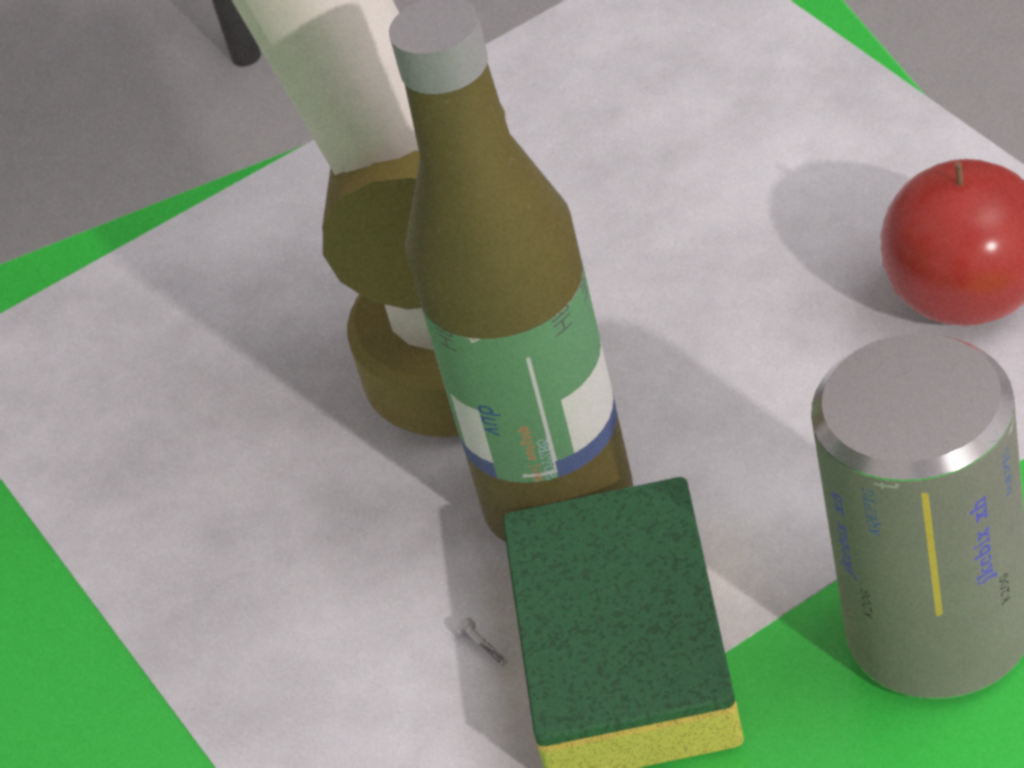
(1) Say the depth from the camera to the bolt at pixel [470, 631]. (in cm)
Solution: 98.6 cm
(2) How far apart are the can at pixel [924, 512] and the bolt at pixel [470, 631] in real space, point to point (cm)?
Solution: 20.3 cm
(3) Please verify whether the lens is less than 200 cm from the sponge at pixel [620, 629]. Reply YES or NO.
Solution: YES
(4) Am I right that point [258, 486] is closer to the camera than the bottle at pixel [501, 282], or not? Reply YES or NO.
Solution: NO
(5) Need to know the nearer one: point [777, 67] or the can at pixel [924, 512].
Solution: the can at pixel [924, 512]
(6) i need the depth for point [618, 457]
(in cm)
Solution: 100.4 cm
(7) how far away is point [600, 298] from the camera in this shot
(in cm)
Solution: 110.7 cm
